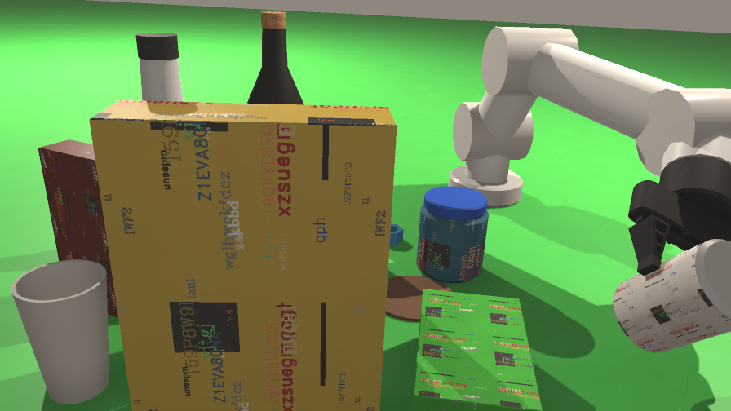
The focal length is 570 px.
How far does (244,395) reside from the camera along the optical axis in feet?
1.452

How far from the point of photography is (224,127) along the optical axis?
1.187 feet

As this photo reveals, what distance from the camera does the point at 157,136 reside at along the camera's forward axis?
36.1cm

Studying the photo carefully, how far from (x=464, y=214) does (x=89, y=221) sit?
40.4 cm

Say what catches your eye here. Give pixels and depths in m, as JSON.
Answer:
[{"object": "can", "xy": [678, 299], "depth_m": 0.482}, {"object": "cup", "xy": [67, 326], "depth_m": 0.456}, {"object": "box", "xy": [248, 251], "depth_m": 0.396}, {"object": "jar", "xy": [452, 234], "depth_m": 0.676}]

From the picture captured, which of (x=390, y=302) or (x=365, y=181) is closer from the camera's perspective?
(x=365, y=181)

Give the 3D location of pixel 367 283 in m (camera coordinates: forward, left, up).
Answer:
(0.411, -0.001, -0.056)

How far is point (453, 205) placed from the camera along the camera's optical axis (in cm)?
67.4

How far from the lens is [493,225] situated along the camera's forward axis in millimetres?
875

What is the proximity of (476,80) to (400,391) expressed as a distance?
67.00 inches

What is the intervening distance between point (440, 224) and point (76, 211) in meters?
0.393

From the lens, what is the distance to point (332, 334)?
1.398 ft

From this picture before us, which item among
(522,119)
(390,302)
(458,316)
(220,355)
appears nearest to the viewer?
(220,355)

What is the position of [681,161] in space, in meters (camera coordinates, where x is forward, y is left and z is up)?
(0.578, -0.319, 0.045)

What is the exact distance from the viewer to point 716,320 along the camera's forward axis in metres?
0.464

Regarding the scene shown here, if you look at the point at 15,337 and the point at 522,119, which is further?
the point at 522,119

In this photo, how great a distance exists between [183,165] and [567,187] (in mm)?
830

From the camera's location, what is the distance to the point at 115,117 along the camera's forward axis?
36.0cm
